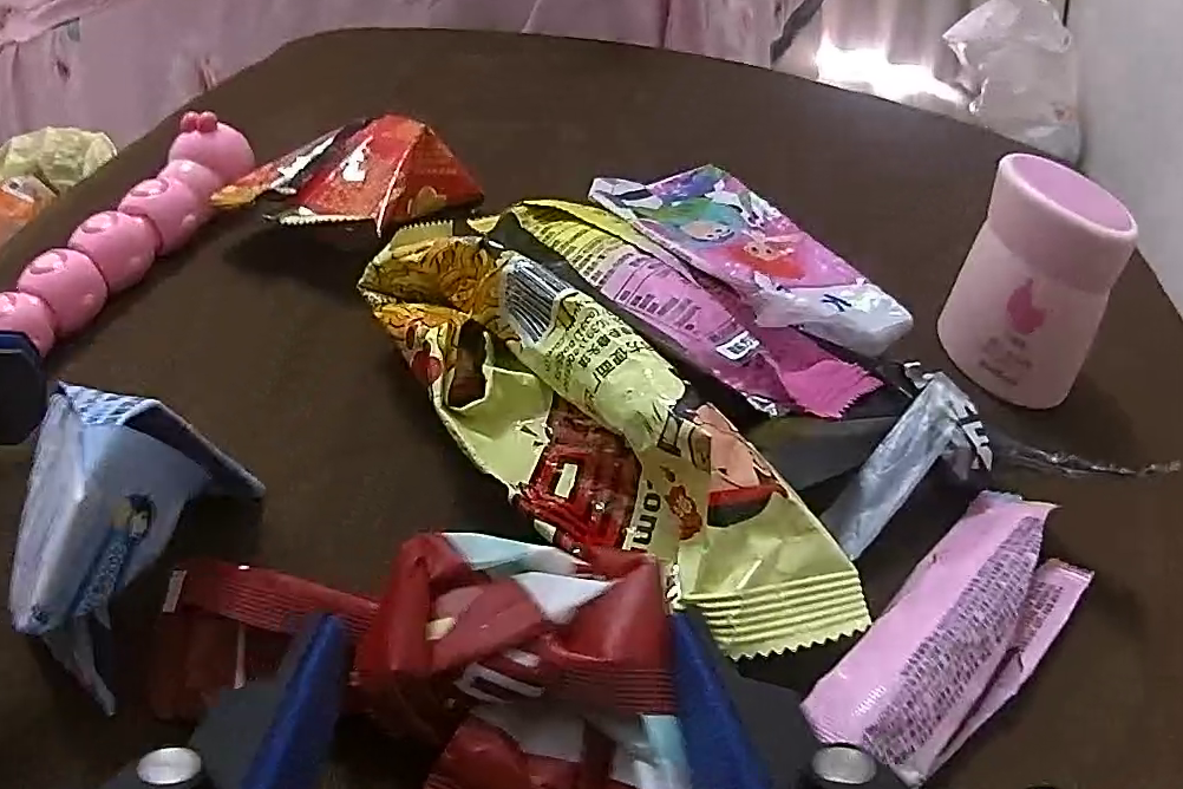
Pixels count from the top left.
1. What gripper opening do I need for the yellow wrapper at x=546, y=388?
4.2 cm
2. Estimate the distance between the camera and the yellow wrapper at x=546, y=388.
17.4 cm
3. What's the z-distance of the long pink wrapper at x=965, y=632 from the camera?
11.5 cm
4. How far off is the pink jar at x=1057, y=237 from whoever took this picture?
15.2 cm
